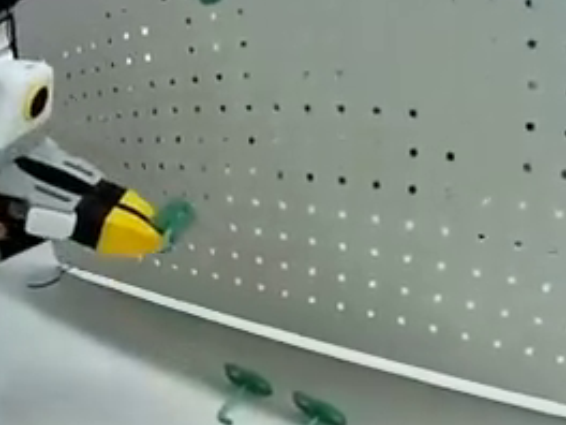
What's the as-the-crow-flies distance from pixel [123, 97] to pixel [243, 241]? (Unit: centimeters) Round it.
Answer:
19 centimeters.
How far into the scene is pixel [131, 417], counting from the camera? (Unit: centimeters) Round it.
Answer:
30 centimeters.
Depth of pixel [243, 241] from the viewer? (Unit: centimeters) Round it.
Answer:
39 centimeters.
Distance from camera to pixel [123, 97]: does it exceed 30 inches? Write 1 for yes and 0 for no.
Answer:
0
